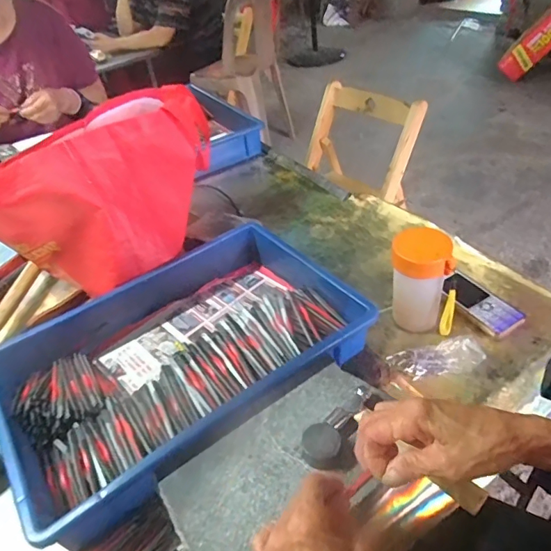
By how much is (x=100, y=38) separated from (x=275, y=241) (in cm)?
189.7

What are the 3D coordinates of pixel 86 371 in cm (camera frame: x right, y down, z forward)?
(-24.5, 12.4, 60.1)

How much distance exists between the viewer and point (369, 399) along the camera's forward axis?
491mm

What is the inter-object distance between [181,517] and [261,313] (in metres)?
0.26

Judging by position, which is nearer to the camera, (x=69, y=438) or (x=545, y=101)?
(x=69, y=438)

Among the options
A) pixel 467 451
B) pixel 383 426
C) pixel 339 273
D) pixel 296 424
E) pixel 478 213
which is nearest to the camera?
pixel 467 451

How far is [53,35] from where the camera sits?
1253 mm

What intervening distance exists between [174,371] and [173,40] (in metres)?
2.10

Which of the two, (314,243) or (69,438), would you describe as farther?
(314,243)

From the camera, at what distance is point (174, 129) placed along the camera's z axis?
714 mm

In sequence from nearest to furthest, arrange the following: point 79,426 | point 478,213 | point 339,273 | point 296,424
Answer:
1. point 296,424
2. point 79,426
3. point 339,273
4. point 478,213

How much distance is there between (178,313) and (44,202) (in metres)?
0.24

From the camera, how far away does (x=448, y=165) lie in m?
2.02

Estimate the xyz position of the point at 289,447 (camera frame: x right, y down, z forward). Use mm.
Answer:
(14, 171, 460)

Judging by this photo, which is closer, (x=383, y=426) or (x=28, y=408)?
(x=383, y=426)

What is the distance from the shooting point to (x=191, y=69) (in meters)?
2.33

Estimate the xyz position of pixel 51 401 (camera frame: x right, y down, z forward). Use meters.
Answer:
(-0.269, 0.152, 0.557)

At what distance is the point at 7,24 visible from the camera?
114.6 cm

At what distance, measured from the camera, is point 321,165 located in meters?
1.53

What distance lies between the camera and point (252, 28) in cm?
215.0

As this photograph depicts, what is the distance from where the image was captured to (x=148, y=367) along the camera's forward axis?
2.052 ft

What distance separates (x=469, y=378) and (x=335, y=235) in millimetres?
346

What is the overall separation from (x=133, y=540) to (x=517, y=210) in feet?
5.46
